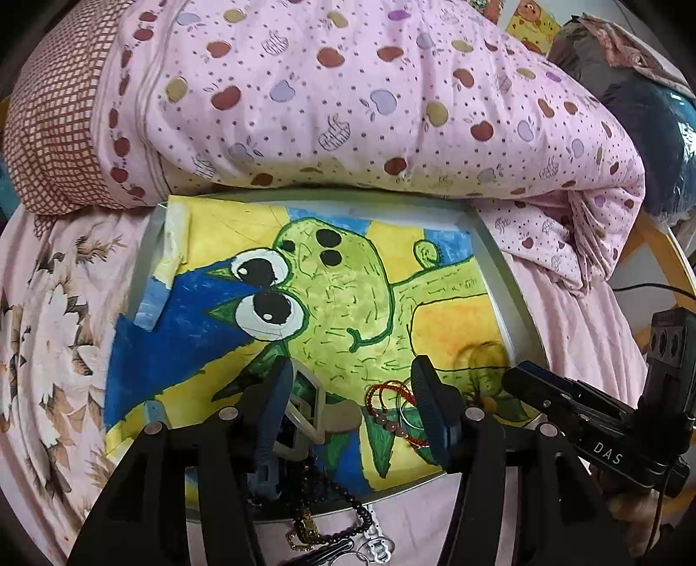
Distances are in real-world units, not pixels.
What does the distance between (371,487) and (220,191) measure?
0.871 ft

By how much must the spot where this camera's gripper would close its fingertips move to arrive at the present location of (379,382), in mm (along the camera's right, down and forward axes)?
(23, 34, 68)

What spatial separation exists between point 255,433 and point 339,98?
19.2cm

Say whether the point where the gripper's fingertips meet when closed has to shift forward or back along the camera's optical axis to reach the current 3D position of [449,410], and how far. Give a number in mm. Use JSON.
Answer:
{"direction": "back", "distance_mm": 53}

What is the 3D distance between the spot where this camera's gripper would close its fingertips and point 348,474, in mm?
95

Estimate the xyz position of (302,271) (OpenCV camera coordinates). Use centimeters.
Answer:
(-4.1, -1.9, 23.1)

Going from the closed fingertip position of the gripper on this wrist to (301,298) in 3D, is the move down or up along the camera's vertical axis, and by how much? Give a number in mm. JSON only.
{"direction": "up", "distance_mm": 30}

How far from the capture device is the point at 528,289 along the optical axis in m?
0.302

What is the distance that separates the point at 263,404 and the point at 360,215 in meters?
0.230

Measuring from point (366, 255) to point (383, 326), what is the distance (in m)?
0.073

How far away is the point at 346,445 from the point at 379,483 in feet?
0.124

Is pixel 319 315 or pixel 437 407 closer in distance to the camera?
pixel 437 407

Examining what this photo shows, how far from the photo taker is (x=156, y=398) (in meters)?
0.142

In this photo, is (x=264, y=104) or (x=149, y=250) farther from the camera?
(x=149, y=250)

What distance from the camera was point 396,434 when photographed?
0.587ft

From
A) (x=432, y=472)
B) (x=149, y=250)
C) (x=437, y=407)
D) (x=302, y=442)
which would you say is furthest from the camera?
(x=149, y=250)

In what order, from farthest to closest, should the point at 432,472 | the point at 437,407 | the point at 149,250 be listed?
the point at 149,250
the point at 432,472
the point at 437,407

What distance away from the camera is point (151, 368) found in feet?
0.491

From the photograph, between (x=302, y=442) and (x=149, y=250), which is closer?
(x=302, y=442)

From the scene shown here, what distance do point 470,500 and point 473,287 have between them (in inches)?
10.36

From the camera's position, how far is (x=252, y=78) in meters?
0.128

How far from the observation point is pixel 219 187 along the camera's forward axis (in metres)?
0.200

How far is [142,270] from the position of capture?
0.540 ft

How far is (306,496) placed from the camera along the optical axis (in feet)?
0.390

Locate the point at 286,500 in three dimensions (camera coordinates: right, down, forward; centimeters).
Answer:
(-3.6, 11.7, 11.5)

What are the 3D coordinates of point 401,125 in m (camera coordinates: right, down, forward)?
(0.038, -0.121, 0.162)

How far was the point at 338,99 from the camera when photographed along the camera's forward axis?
14.6 cm
